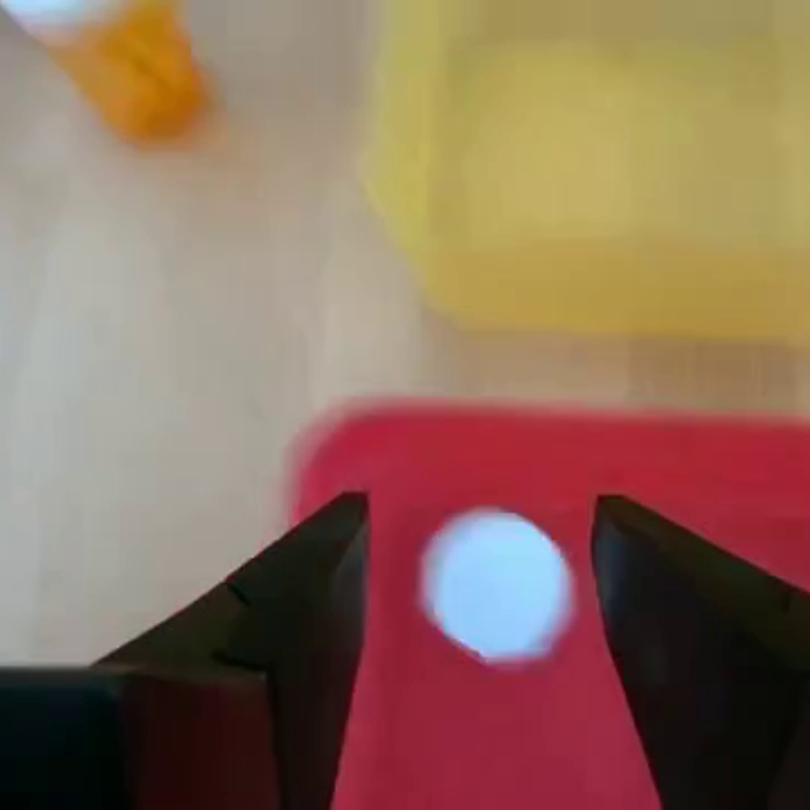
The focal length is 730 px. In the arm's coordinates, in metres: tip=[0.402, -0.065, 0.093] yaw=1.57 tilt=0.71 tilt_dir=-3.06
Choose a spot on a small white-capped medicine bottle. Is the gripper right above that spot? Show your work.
Small white-capped medicine bottle: pixel (500, 583)
Going straight down, the gripper lands at: (478, 572)
Offset right in the picture ≈ 0.004 m
Offset up in the picture ≈ -0.003 m
Picture right, in the arm's axes = (cos(yaw), sin(yaw)) = (cos(1.57), sin(1.57)) = (0.001, 1.000)
Picture up, in the arm's axes = (-sin(yaw), cos(yaw)) = (-1.000, 0.001)
Move = offset right · picture right + offset up · picture up = 0.004 · (0.001, 1.000) + (-0.003) · (-1.000, 0.001) = (0.003, 0.004) m
Target = tip + move = (0.402, -0.065) + (0.003, 0.004) = (0.405, -0.061) m
Distance to move = √(0.003² + 0.004²) = 0.005 m
Lined up (within 0.02 m)? 0.005 < 0.02, so yes
